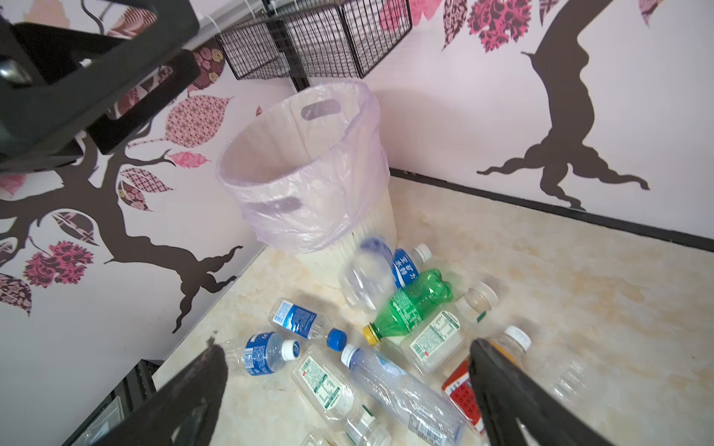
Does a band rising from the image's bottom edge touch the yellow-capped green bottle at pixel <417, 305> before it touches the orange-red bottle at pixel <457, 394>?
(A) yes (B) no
B
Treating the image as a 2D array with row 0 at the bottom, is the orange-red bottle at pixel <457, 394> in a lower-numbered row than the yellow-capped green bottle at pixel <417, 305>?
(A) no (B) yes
B
